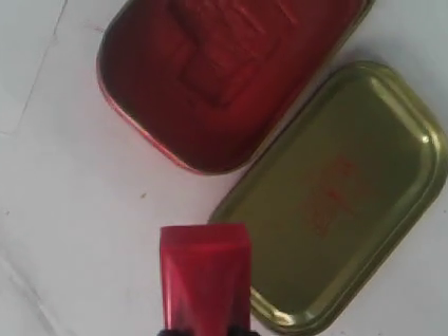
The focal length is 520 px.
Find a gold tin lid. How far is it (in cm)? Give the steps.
Pixel: (354, 171)
Endpoints: (271, 146), (390, 250)
Span in pixels = sqrt((390 - 271)**2 + (250 - 146)**2) = 158 px
Actual span ~ 8.3 cm
Depth = focal length * actual span / span in pixels = 520 * 8.3 / 158 = 27.3 cm
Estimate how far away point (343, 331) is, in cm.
27.6
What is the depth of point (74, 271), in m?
0.239
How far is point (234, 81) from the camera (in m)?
0.239
